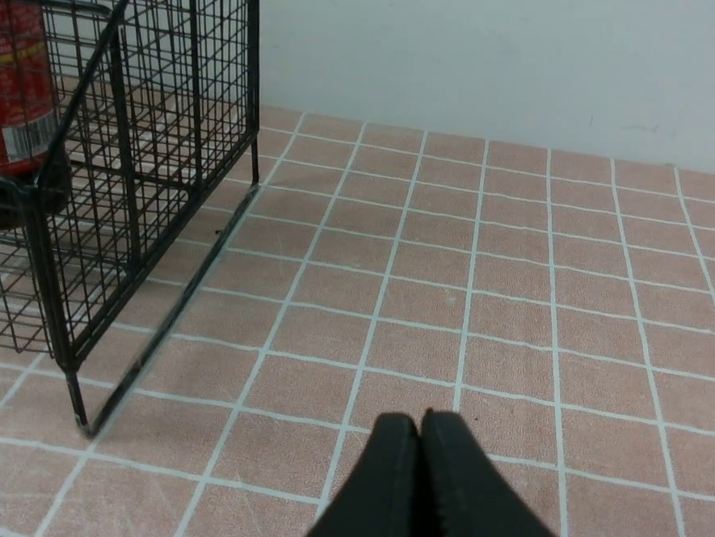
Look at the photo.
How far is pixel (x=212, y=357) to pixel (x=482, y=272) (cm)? 17.3 centimetres
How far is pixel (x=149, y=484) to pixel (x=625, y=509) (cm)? 20.0 centimetres
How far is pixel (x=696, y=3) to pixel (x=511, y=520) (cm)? 53.0 centimetres
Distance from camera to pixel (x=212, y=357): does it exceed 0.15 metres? yes
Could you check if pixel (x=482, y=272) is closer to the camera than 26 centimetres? no
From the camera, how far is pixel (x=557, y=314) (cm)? 41.9 centimetres
